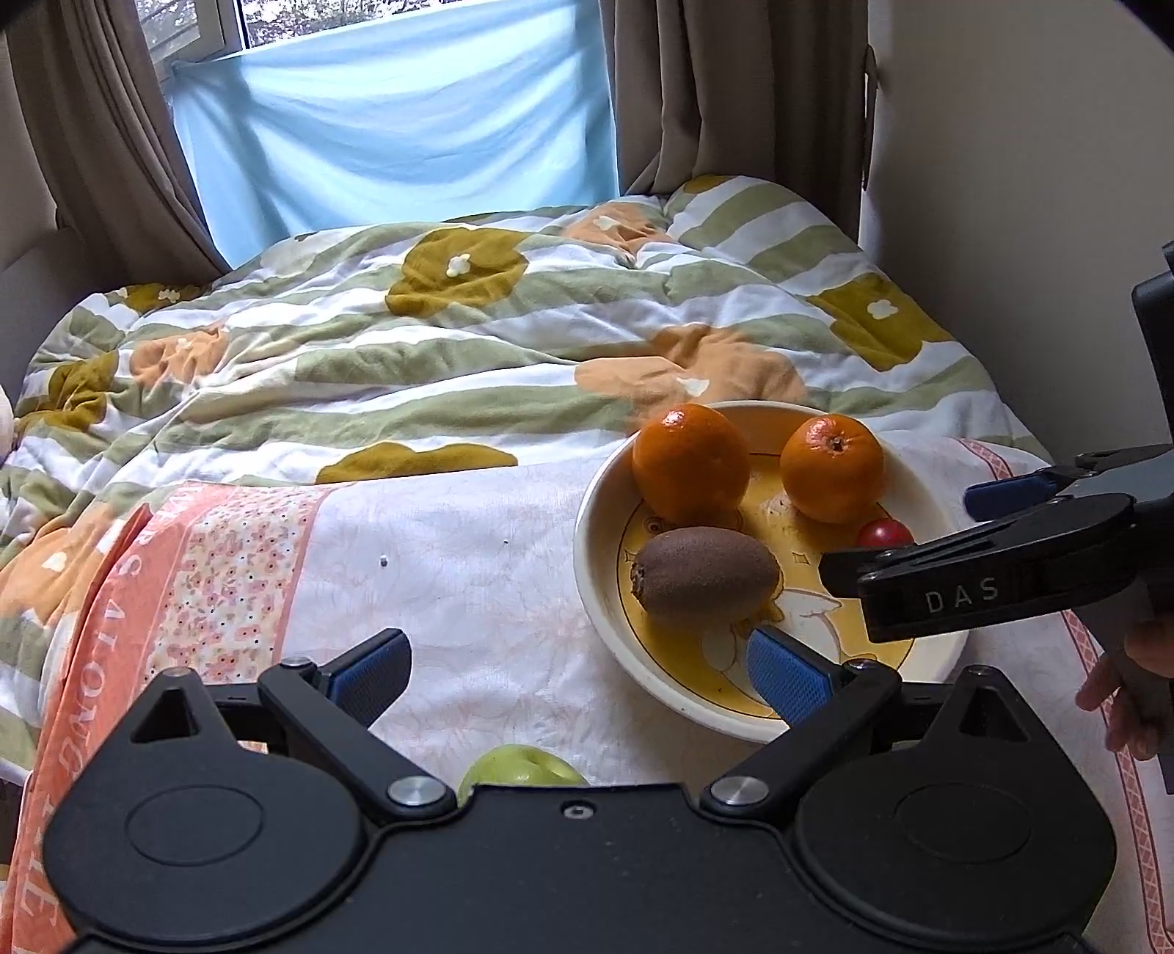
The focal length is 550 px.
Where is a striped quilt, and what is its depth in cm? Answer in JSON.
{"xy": [511, 339], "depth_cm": 76.4}
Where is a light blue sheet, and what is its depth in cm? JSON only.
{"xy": [467, 107], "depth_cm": 108.5}
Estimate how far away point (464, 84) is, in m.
1.037
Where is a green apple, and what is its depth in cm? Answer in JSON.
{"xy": [507, 763], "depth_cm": 17.7}
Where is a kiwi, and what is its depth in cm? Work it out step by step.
Position in the image: (690, 574)
Edges: (630, 576), (780, 576)
Span in pixels = 780 − 630 = 150 px
Real span ≈ 6.8 cm
Depth = focal length × real span ÷ span in pixels = 550 × 6.8 ÷ 150 = 24.9 cm
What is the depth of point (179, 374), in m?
0.781
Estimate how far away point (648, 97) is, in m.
0.912
